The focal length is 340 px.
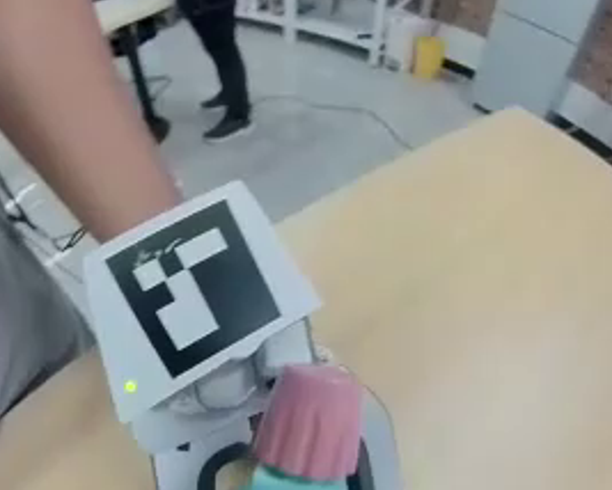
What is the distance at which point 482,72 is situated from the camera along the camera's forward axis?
2.199m

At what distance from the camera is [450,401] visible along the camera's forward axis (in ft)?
0.895

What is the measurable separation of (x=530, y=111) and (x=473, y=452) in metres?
2.502

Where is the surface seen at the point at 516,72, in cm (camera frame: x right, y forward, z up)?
(128.8, 204.2, 114.2)

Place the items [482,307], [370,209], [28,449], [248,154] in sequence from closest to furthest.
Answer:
[28,449]
[482,307]
[370,209]
[248,154]

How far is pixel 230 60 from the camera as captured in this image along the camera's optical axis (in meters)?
1.910

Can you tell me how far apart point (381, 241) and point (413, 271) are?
51 millimetres

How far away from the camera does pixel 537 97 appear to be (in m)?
2.026

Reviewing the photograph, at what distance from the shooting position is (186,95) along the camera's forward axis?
2.576m

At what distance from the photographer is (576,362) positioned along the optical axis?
0.300 metres

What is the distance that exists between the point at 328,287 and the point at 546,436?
0.255m

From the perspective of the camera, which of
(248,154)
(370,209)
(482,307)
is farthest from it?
(248,154)

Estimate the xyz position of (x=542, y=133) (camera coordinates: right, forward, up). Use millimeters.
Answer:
(418, 587, 221)

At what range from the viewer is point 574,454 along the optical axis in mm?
236

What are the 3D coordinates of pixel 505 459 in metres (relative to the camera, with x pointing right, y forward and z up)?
(0.178, 0.237, -0.171)

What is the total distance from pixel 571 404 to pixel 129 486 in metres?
0.415

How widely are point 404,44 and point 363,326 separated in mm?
2888

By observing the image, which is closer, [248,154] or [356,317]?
[356,317]

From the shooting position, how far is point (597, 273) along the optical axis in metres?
0.383

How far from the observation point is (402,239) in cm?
39.9

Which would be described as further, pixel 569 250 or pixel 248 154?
pixel 248 154

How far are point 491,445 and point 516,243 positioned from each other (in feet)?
0.828

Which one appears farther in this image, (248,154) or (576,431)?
(248,154)
